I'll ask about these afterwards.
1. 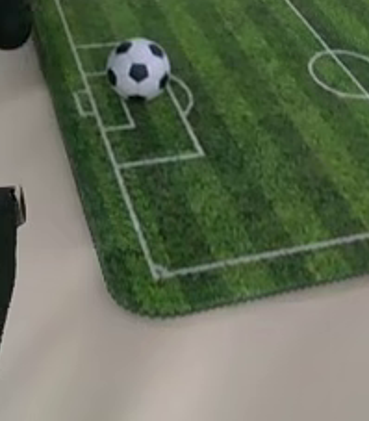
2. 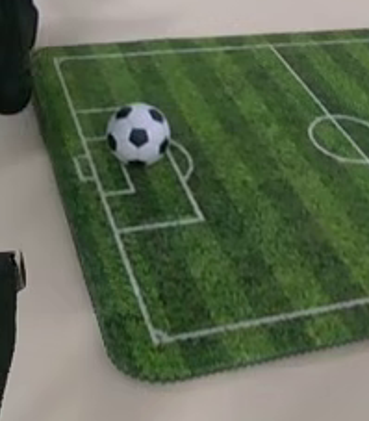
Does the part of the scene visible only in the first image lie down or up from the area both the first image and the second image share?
down

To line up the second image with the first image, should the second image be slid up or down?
up

